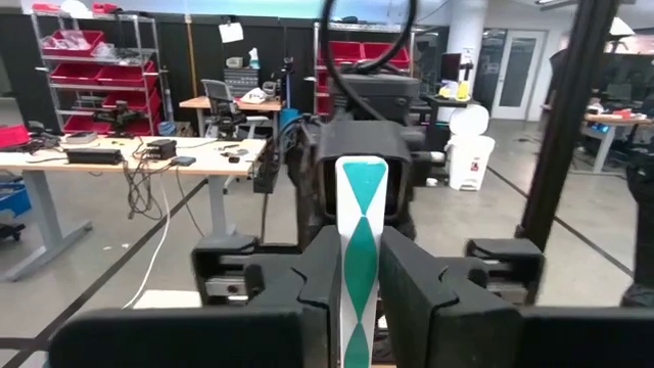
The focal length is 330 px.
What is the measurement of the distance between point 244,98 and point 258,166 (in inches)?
80.74

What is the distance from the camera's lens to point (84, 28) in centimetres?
427.0

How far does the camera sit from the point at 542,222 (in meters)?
0.506

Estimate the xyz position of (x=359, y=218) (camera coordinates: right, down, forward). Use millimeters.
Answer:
(9, 9, 98)

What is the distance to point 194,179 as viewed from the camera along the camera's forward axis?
3743mm

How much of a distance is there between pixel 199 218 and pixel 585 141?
17.219 ft

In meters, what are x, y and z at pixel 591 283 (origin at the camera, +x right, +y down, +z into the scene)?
(1.821, 0.673, 2.278)

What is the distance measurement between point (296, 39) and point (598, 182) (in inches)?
169.56

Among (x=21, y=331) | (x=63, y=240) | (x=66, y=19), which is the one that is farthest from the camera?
(x=66, y=19)

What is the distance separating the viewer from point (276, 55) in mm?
4510

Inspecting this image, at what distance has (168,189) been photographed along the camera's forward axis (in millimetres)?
3414

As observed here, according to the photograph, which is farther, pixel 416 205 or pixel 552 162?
pixel 416 205

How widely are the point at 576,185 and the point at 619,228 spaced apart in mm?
1138

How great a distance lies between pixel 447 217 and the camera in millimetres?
3163

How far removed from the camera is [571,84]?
1.436 feet

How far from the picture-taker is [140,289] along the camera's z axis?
81.69 inches

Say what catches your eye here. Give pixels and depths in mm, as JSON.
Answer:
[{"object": "teal-and-white striped utensil", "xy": [360, 230], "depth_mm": 99}]

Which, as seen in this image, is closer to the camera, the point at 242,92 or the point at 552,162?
the point at 552,162
